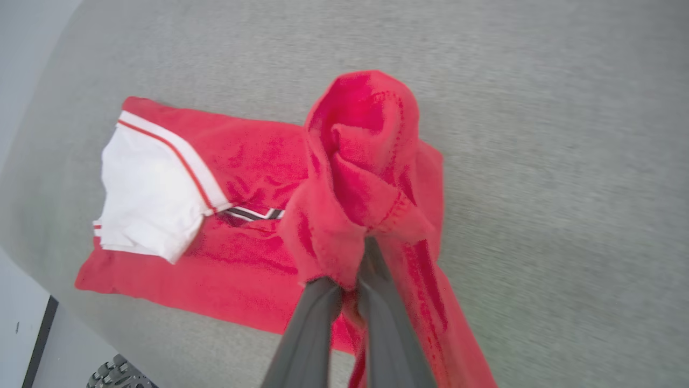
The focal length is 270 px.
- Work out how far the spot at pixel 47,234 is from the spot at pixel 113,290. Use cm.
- 20.7 centimeters
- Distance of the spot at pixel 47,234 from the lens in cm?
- 33.6 centimeters
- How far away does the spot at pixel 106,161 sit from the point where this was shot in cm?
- 24.1 centimeters
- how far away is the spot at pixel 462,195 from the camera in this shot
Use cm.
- 16.8 centimeters
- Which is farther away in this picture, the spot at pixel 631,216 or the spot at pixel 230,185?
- the spot at pixel 230,185
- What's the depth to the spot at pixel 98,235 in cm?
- 23.9 centimeters
